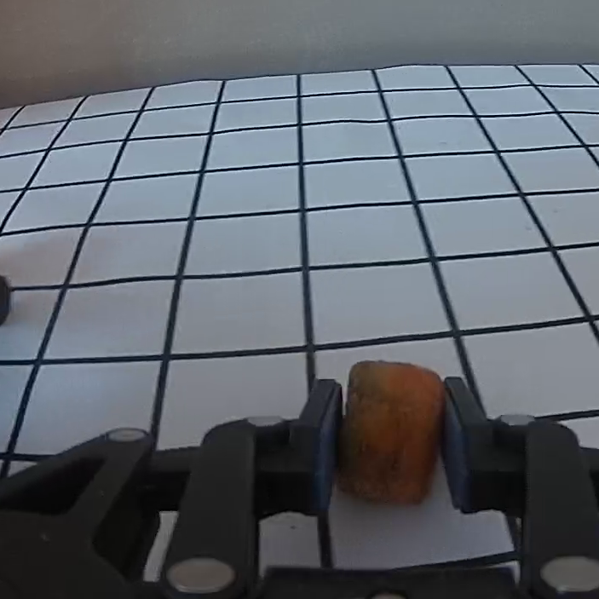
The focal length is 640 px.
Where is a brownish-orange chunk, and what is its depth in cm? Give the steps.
Location: (394, 412)
Edges: (382, 502), (399, 363)
Span in pixels = √((399 − 382)² + (502 − 363)²) = 140 px
Real span ≈ 3.0 cm
Distance = focal length × real span / span in pixels = 640 × 3.0 / 140 = 13.7 cm
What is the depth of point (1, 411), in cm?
17.4
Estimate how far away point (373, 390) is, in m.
0.13
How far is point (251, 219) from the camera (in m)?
0.26
